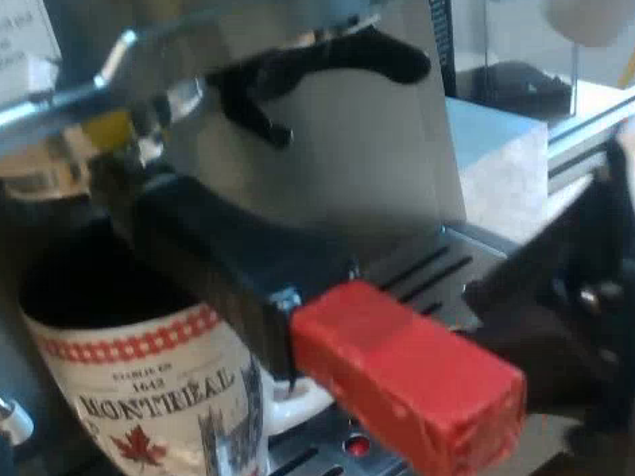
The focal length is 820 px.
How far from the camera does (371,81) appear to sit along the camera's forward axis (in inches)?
15.41

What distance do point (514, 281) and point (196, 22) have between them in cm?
12.3

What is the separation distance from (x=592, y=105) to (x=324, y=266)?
1.652 ft

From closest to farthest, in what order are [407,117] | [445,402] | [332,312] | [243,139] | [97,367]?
[445,402]
[332,312]
[97,367]
[243,139]
[407,117]

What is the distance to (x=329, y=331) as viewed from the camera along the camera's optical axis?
0.537 ft

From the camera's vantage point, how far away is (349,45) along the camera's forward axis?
0.321 m

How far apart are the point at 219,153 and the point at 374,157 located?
88 millimetres

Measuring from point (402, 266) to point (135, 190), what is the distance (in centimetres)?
22.3

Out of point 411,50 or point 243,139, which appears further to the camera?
point 243,139

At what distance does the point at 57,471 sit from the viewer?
0.332m

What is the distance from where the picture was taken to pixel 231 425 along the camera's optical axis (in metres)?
0.274

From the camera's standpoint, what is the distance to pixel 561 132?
1.947 ft

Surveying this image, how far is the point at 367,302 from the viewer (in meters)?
0.170

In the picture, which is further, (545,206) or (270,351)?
(545,206)

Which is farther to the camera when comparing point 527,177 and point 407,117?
point 527,177

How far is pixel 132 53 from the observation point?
19.5cm

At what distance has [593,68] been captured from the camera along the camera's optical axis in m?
0.678

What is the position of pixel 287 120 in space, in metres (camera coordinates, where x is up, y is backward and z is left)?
(0.052, -0.368, 0.013)

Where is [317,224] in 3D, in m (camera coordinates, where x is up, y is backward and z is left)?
(0.007, -0.398, 0.000)

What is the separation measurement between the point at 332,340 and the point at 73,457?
21.7 cm

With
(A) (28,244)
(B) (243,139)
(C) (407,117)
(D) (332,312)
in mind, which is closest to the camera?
(D) (332,312)

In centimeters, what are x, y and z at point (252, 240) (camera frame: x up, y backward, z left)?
(-0.1, -18.9, 1.5)

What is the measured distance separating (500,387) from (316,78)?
0.814 ft
